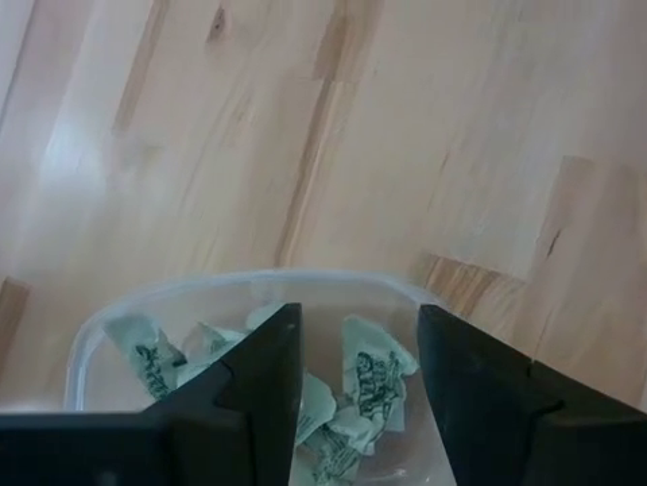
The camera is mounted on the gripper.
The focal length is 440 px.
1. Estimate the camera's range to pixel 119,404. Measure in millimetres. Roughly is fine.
211mm
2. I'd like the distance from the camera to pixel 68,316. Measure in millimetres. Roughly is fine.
229mm
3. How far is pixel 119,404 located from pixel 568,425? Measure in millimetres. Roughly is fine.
212mm
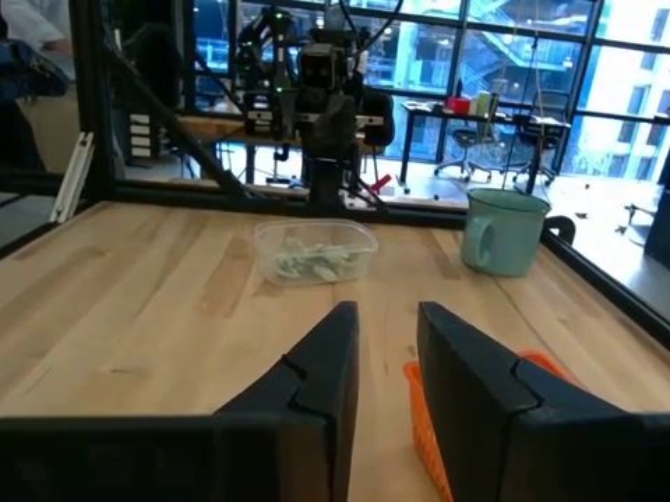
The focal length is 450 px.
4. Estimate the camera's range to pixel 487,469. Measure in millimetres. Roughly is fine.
70mm
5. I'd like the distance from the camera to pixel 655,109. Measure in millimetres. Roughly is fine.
4182mm
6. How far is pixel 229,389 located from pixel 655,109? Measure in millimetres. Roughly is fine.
5168mm
